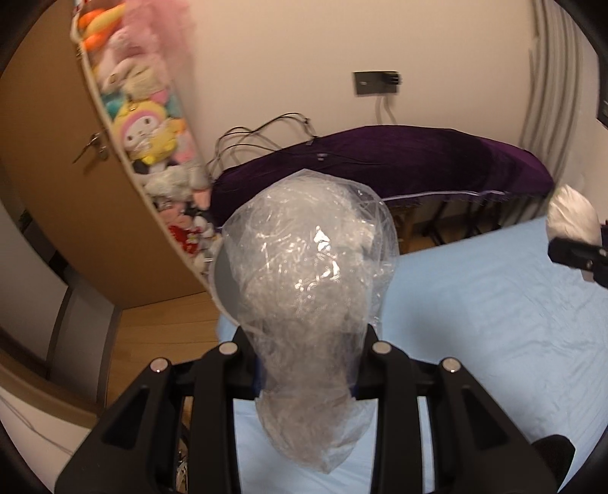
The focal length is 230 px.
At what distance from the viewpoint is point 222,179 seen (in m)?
0.770

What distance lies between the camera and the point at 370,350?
0.253 ft

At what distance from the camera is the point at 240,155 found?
0.817 metres

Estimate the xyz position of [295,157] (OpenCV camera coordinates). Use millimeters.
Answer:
(-33, -297, 731)

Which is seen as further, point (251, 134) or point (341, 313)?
point (251, 134)

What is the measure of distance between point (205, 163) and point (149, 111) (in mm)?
372

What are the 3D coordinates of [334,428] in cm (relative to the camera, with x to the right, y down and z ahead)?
(1.5, 9.2, 9.2)

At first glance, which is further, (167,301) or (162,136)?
(167,301)

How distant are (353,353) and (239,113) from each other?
0.844m

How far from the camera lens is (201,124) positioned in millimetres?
701

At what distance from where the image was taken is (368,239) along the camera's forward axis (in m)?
0.099

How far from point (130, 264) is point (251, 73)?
1.078 metres

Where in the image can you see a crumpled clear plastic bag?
(310, 281)

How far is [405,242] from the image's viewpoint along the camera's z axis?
974mm

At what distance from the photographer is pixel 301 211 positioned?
0.311 feet

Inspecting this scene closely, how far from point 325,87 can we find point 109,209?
1.003 m

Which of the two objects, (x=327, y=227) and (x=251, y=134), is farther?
(x=251, y=134)

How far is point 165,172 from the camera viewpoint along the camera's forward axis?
583 mm
